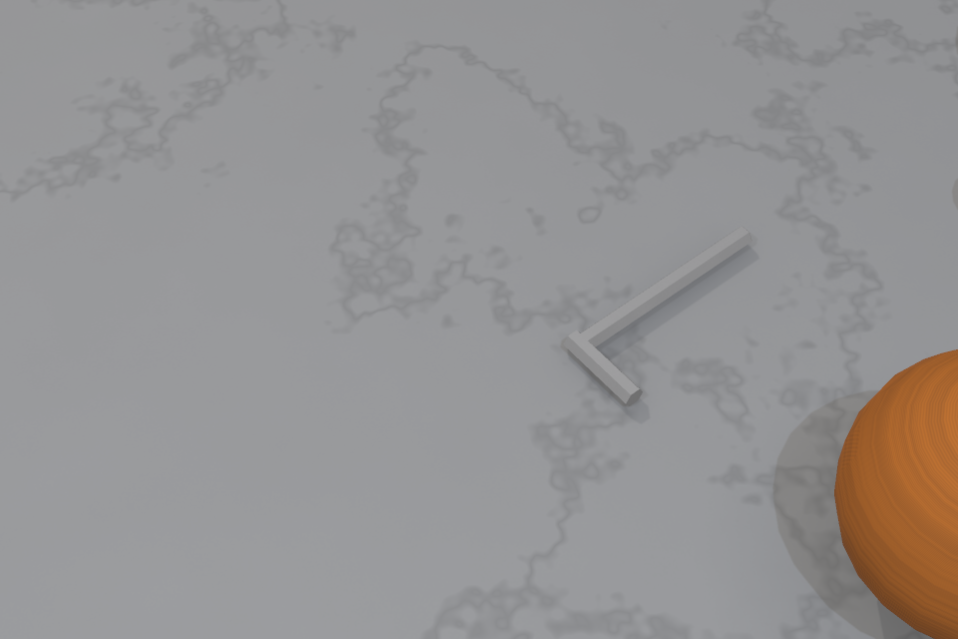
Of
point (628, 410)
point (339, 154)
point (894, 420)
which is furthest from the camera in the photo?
point (339, 154)

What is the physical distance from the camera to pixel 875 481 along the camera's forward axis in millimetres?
367

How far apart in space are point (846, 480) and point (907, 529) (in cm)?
2.4

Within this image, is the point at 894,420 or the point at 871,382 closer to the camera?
the point at 894,420

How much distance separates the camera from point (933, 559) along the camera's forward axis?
356mm

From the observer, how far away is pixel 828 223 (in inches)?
19.18

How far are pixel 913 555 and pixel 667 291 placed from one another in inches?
5.18

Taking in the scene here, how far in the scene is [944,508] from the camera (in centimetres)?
35.3

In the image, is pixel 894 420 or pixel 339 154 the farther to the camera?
pixel 339 154

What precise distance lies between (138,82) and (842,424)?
0.26 m

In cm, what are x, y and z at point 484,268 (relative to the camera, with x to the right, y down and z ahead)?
(0.2, -1.6, 47.7)

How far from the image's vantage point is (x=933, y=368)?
0.38m

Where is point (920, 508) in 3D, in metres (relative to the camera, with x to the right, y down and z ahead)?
(0.103, 0.044, 0.356)

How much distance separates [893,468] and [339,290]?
7.24 inches

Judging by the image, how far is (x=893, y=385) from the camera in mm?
381

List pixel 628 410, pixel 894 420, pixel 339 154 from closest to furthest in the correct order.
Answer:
pixel 894 420 < pixel 628 410 < pixel 339 154

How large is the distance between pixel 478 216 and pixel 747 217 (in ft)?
0.28

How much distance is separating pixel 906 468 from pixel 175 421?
0.21 meters

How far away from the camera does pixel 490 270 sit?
47.6 cm

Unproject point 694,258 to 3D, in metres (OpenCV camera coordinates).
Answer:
(0.066, -0.019, 0.471)

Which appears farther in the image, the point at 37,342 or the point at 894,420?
the point at 37,342

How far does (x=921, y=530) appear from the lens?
0.36 metres

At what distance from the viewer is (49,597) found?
408 millimetres
